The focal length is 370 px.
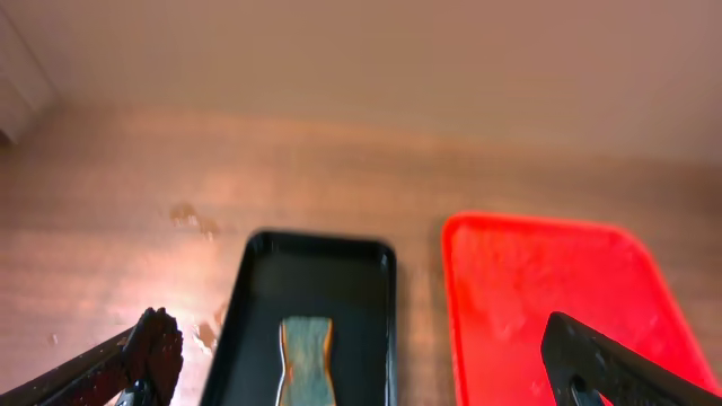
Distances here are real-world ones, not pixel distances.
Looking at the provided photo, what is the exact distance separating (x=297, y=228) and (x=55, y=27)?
0.47m

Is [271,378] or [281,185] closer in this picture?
[271,378]

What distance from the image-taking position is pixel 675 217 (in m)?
0.58

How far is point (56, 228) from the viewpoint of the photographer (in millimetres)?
482

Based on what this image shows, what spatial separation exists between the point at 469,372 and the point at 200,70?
57.9 centimetres

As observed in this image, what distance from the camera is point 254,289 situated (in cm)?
44.4

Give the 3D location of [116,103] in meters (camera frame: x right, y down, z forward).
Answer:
(-0.430, -0.177, 0.636)

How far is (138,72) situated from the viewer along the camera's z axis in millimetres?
589

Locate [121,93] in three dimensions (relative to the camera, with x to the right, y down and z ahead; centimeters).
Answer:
(-41.3, -19.0, 62.1)

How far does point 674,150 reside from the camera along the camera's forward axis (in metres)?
0.66

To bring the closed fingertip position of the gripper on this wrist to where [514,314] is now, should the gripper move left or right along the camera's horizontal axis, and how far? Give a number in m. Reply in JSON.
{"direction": "right", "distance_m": 0.191}

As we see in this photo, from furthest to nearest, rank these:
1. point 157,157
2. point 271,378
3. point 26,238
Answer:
1. point 157,157
2. point 26,238
3. point 271,378

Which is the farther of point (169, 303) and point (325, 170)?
point (325, 170)

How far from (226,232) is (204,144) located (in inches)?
7.27

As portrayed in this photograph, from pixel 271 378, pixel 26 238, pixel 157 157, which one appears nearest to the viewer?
pixel 271 378

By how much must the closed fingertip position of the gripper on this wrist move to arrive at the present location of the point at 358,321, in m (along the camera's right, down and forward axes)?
(-0.004, 0.104, 0.334)

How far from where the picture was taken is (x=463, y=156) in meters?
0.63

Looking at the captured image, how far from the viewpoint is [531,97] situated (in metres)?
0.59

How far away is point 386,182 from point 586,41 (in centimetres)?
34.7

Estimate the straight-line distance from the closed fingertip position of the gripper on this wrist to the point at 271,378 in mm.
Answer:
339

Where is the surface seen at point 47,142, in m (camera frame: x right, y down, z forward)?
(-0.499, -0.098, 0.575)

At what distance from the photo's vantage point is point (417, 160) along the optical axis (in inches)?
24.12

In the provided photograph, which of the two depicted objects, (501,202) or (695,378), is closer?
(695,378)

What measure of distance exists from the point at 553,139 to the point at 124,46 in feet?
2.38

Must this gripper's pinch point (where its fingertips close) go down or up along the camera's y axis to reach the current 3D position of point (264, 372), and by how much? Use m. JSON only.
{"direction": "down", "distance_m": 0.146}

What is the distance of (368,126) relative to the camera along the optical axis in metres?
0.65

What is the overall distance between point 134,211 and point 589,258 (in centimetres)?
64.1
